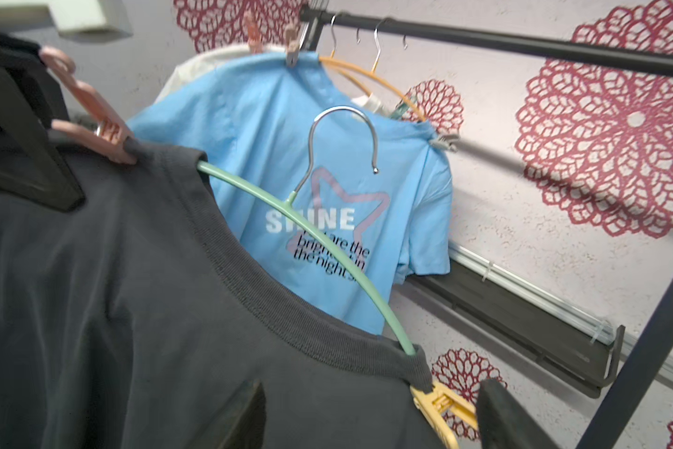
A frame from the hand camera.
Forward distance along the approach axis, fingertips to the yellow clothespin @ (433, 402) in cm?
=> 7.9 cm.
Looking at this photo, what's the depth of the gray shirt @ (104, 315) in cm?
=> 18.7 cm.
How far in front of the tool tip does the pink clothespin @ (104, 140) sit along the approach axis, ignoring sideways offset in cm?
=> 11.7 cm.
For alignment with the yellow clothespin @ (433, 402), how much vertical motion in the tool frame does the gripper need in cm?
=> 11.3 cm down.
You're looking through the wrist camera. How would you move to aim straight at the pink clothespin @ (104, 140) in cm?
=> 15.6 cm to the left, 4.4 cm up.
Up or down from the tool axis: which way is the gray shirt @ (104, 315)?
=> Down.
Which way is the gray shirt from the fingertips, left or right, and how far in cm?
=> 16.0 cm to the left.
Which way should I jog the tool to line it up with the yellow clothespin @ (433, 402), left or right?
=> Right.
